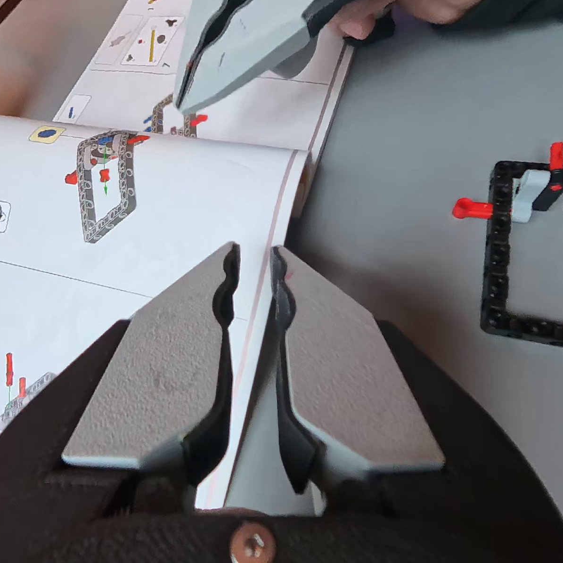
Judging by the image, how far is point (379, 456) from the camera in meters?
0.066

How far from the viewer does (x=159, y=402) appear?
0.072 metres

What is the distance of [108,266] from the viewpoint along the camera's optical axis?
17.8cm

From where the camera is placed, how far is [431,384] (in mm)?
80

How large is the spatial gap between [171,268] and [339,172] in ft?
0.354

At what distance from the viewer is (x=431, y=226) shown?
0.195 meters

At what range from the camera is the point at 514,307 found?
0.174 metres

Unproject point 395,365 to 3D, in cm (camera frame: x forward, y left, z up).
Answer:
(8.4, -2.4, -1.8)

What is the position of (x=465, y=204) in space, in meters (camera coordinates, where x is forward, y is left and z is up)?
(0.191, -0.088, 0.037)

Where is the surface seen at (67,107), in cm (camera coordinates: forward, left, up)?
(26.1, 15.4, 12.3)

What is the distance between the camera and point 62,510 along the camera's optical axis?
5.5 centimetres

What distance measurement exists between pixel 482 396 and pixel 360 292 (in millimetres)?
66

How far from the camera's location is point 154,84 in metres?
0.258

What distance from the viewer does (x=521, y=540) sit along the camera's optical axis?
56 mm
